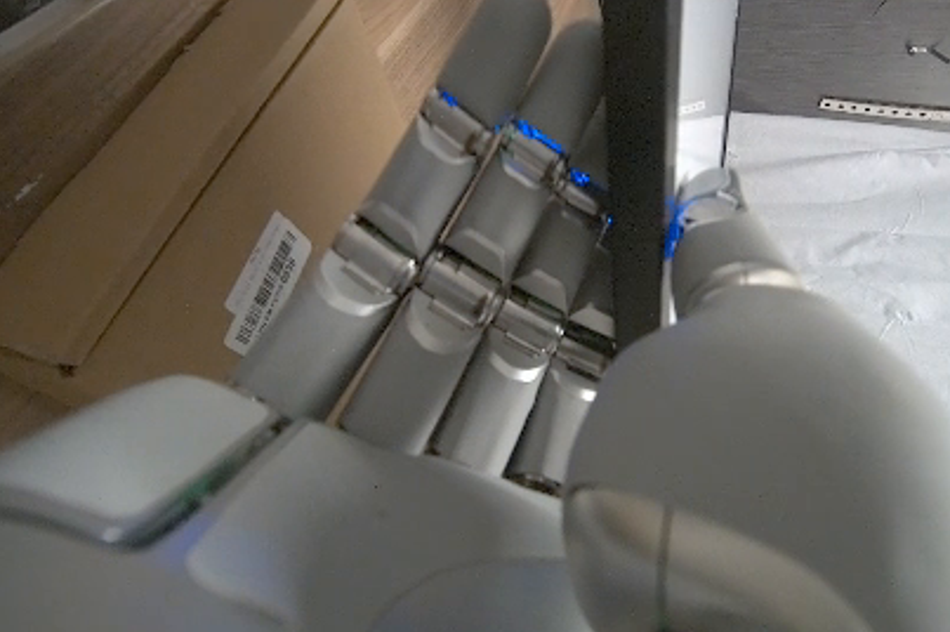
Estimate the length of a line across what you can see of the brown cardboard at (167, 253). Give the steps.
Actual size ≈ 21.7 cm
Edge pixels: (52, 394), (357, 22)
Apparent size = √((357 - 52)² + (394 - 22)²) = 481 px
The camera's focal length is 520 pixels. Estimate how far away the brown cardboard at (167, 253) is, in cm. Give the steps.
Depth = focal length · actual size / apparent size = 520 · 21.7 / 481 = 23.5 cm
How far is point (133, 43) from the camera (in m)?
0.247
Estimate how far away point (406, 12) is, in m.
0.442
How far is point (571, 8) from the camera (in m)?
0.874
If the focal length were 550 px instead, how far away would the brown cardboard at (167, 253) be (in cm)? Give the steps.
Depth = focal length · actual size / apparent size = 550 · 21.7 / 481 = 24.8 cm
